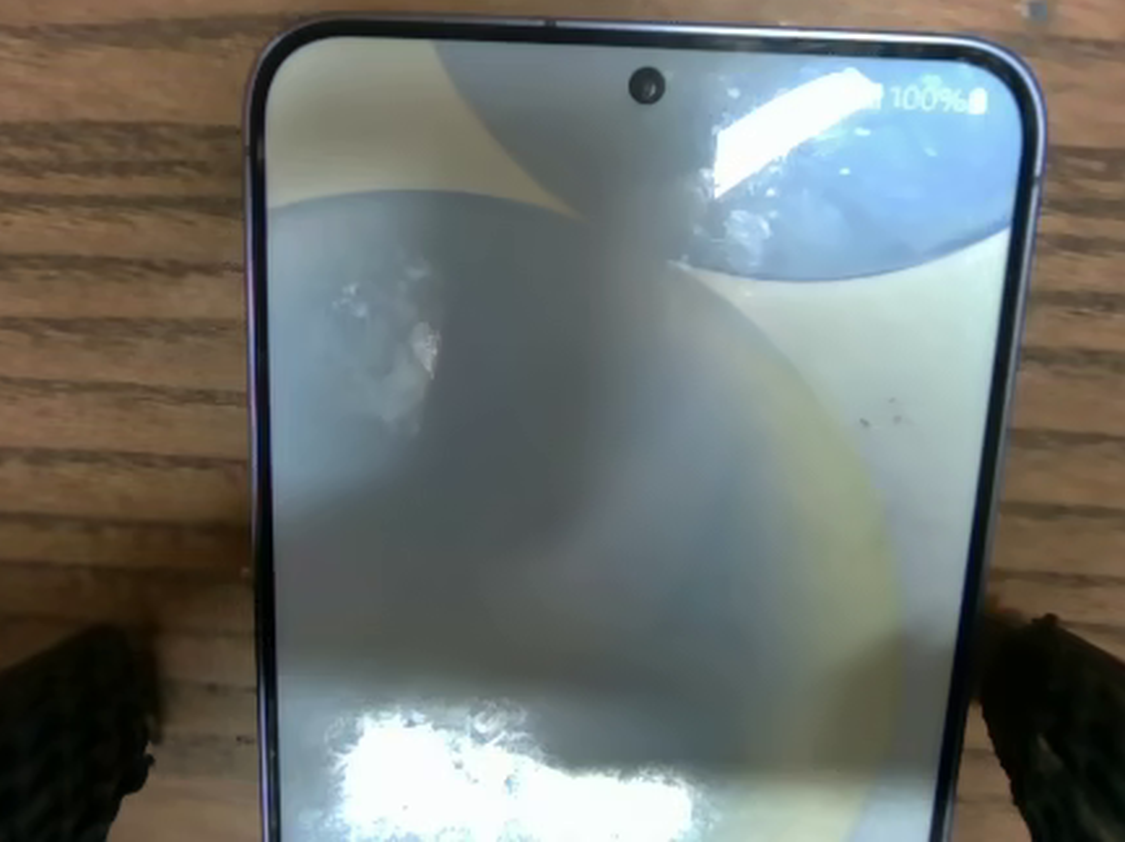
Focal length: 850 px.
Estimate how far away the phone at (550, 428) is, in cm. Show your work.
Actual size ≈ 7.6 cm
Endpoints: (253, 428), (1006, 428)
Size in the image = 1006 - 253 = 753 px
Distance from the camera = focal length × actual size / size in the image = 850 × 7.6 / 753 = 8.6 cm
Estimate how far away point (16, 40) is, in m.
0.09
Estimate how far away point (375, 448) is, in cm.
8.5
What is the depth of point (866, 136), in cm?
7.9
